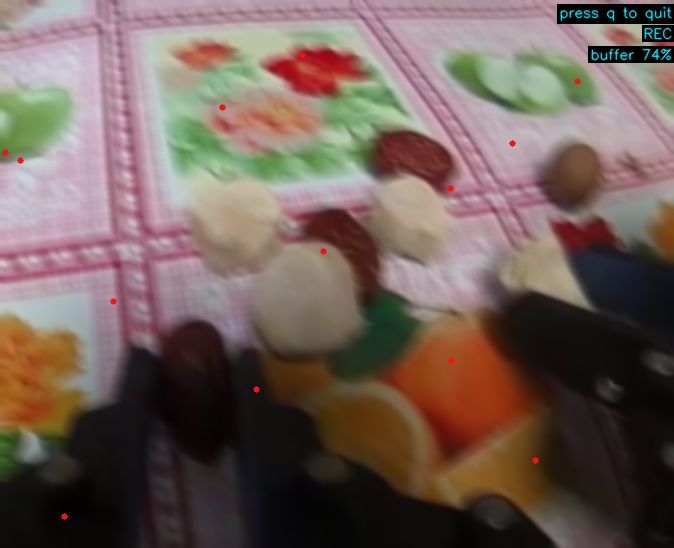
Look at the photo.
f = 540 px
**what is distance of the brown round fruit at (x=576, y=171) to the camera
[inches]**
Around 5.9 inches

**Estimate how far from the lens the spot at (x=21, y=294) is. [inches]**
Around 4.4 inches

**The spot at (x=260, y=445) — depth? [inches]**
Around 3.5 inches

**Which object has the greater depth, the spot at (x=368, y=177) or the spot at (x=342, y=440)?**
The spot at (x=368, y=177)

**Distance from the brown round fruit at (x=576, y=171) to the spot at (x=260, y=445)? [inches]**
Around 4.7 inches

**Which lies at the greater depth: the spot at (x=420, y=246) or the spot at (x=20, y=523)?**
The spot at (x=420, y=246)

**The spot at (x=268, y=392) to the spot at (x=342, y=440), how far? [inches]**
Around 0.8 inches

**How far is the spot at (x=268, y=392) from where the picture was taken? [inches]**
Around 4.0 inches

